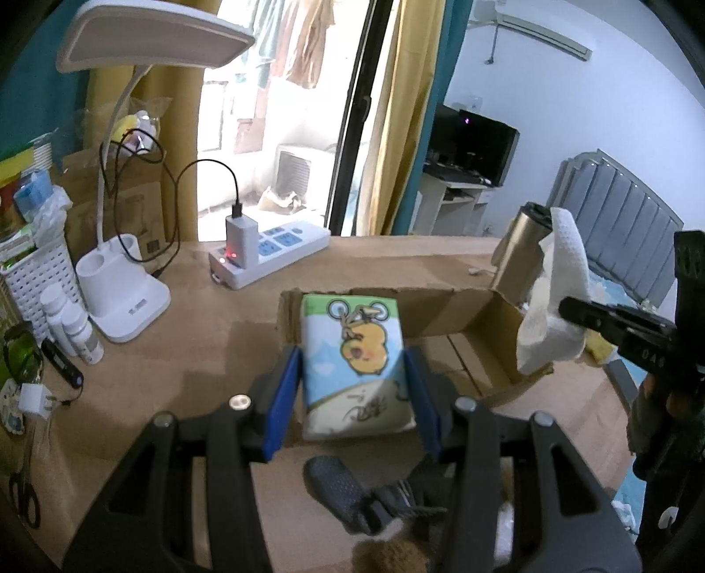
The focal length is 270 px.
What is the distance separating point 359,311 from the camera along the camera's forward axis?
0.404ft

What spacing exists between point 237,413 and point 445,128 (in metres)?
1.81

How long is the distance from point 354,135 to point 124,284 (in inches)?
44.05

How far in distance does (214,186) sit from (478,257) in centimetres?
220.9

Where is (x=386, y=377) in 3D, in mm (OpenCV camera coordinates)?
(15, 39, 108)

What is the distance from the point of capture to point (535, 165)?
60.53 inches

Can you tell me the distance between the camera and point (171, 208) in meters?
0.36

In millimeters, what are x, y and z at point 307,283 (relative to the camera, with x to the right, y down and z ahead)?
(-58, -2, 363)

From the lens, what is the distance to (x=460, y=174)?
4.494ft

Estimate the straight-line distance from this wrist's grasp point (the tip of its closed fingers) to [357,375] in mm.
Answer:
25

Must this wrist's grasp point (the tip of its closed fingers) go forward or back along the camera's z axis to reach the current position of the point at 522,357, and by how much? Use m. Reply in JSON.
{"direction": "forward", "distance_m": 0.050}

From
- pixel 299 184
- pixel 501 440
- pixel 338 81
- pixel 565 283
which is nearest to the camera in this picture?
pixel 501 440

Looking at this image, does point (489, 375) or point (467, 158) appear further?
point (467, 158)

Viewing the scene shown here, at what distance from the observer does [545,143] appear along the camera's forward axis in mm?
1416

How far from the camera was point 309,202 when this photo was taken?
231.2 centimetres

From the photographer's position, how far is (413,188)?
1122mm

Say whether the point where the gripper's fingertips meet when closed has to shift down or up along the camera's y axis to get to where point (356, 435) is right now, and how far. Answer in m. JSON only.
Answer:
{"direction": "down", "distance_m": 0.026}

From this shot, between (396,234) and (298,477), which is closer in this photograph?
(298,477)

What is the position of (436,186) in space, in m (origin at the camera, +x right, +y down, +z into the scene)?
(0.408, -0.467, 1.184)

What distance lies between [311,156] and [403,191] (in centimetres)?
139.4

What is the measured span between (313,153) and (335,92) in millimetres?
855

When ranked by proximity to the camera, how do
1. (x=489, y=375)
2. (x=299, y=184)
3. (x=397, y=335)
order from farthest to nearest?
(x=299, y=184)
(x=489, y=375)
(x=397, y=335)

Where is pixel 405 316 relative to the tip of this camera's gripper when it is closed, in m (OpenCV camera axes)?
(0.058, -0.002, 0.151)

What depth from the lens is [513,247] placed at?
36.7cm

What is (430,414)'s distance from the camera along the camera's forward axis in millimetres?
76

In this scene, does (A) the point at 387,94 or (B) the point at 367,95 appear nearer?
(A) the point at 387,94

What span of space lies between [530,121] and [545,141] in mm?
187
